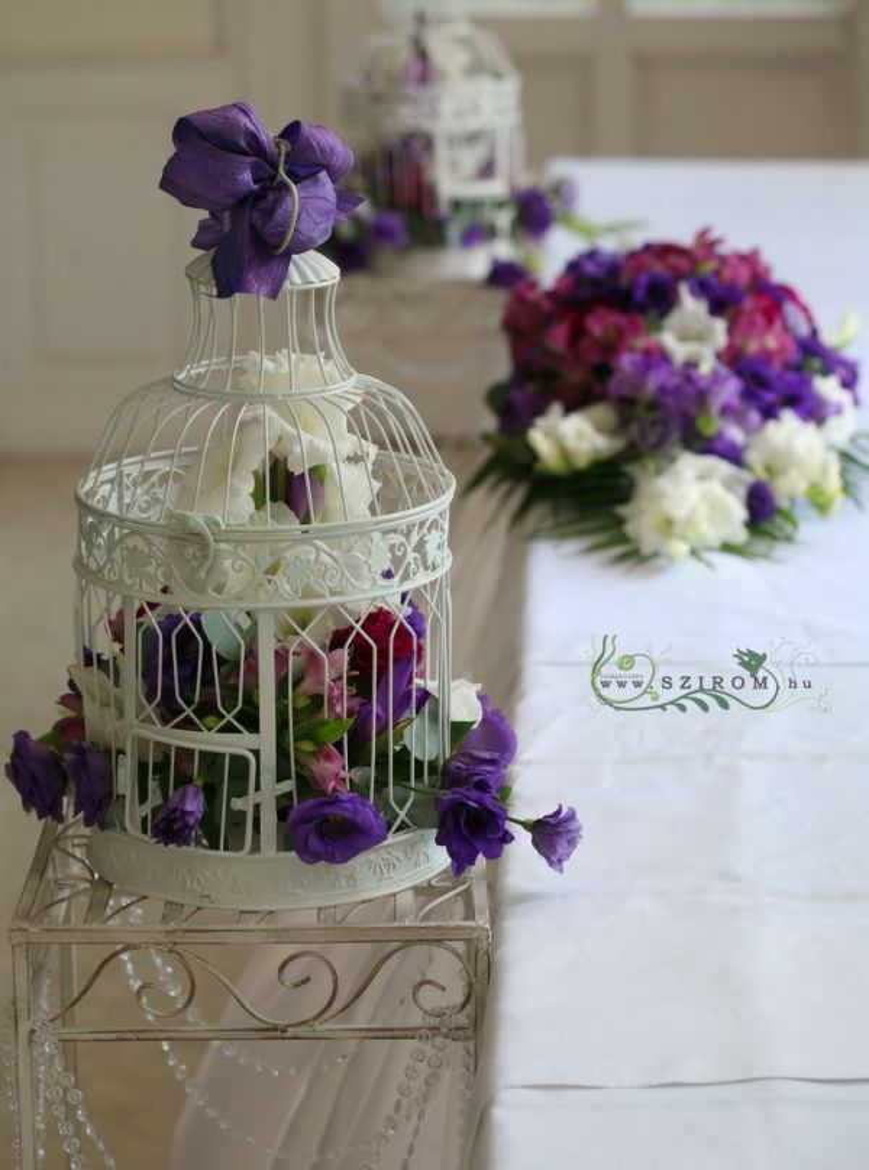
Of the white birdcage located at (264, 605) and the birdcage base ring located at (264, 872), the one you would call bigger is the white birdcage.
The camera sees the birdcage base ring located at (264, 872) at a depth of 5 feet.
